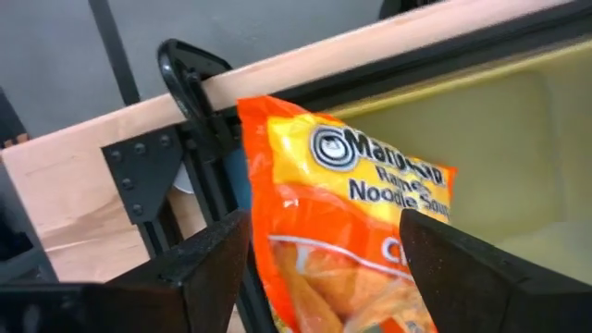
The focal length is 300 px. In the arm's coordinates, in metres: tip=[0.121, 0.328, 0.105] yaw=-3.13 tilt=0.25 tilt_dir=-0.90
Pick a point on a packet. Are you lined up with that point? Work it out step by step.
Packet: pixel (336, 181)
Going straight down, the gripper lands at: (326, 218)
Offset right in the image: about 0.003 m
Offset up in the image: about 0.013 m
Image right, in the arm's axes = (cos(yaw), sin(yaw)) = (cos(-3.13), sin(-3.13)) = (-1.000, -0.012)
Image up, in the arm's axes = (-sin(yaw), cos(yaw)) = (0.012, -1.000)
Move = offset right * image right + offset up * image up = 0.003 * (-1.000, -0.012) + 0.013 * (0.012, -1.000) = (-0.003, -0.013) m
New position = tip + move = (0.121, 0.328) + (-0.003, -0.013) = (0.118, 0.315) m
Length of the move = sqrt((-0.003)^2 + (-0.013)^2) = 0.013 m
Lined up (within 0.02 m)? 0.013 < 0.02, so yes
